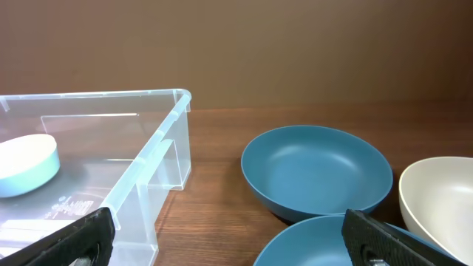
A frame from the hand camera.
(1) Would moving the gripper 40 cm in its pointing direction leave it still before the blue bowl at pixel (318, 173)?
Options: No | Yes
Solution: No
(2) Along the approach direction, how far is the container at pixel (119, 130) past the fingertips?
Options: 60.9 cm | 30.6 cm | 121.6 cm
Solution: 30.6 cm
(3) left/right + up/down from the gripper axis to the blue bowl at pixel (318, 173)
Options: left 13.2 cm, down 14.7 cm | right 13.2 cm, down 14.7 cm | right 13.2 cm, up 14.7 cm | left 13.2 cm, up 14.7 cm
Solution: right 13.2 cm, down 14.7 cm
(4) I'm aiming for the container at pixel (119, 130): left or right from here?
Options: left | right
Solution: left
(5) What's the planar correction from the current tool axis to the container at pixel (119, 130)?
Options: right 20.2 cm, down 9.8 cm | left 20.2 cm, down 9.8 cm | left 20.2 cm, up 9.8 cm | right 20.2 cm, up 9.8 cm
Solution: left 20.2 cm, down 9.8 cm
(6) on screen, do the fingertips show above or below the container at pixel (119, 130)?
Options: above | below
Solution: below
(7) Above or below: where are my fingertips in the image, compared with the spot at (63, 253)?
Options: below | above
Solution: above
